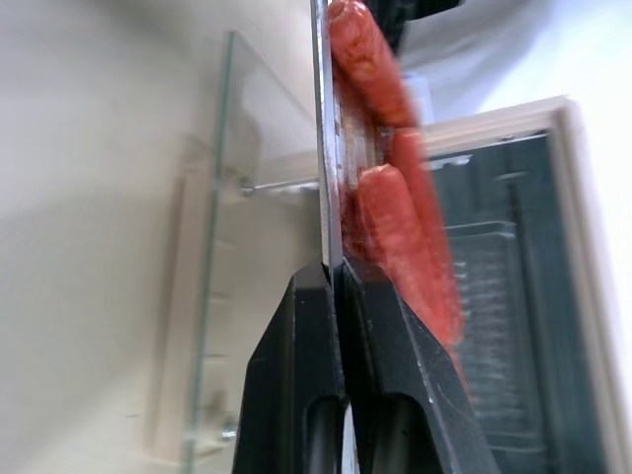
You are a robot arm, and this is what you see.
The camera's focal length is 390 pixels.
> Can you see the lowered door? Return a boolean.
true
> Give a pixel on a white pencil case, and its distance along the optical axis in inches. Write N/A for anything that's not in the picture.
N/A
